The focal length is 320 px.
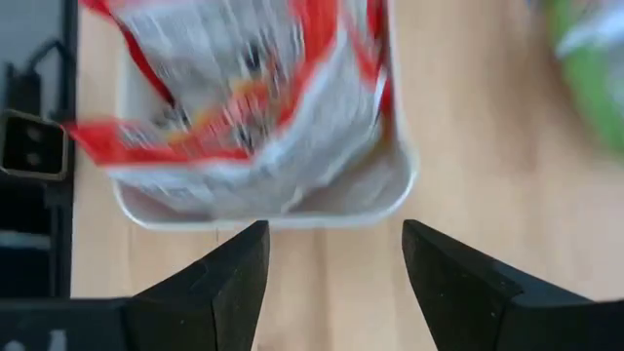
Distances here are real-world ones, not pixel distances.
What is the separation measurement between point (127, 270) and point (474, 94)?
0.889 ft

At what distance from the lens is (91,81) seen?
258 millimetres

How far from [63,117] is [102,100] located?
0.112 feet

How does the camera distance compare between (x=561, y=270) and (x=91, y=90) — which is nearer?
(x=561, y=270)

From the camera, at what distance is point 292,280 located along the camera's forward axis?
21.2cm

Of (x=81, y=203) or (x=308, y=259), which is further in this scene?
(x=81, y=203)

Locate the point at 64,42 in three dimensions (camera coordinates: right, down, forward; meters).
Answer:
(-0.207, -0.115, 0.266)

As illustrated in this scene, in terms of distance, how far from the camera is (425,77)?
21.1 centimetres

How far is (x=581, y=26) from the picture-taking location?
0.158 m

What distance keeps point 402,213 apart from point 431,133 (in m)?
0.056

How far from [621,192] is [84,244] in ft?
1.182

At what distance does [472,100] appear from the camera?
204 mm

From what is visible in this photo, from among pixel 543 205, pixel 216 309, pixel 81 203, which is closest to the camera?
pixel 216 309

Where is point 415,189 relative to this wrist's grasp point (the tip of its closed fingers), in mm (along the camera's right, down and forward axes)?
(58, -11, 95)

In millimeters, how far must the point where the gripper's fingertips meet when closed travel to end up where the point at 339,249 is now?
104

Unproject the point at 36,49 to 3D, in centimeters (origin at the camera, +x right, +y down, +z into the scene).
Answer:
(-23.2, -11.0, 26.7)

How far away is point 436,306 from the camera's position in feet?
0.272

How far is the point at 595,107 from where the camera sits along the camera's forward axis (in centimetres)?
16.7

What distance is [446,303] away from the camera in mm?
78

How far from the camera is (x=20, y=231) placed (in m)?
0.245

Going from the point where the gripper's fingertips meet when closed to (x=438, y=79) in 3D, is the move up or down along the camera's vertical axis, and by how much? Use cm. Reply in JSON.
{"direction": "up", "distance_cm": 8.4}

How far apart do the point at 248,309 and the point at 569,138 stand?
0.704ft

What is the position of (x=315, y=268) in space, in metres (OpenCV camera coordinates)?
(0.004, 0.060, 0.210)

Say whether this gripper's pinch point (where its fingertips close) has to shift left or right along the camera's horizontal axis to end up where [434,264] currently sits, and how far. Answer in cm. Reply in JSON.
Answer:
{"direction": "right", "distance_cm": 2.2}

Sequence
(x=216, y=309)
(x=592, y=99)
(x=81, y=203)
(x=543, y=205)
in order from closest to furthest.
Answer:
(x=216, y=309)
(x=592, y=99)
(x=543, y=205)
(x=81, y=203)

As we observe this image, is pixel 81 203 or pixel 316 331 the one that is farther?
pixel 81 203

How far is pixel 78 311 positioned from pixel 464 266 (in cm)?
7.1
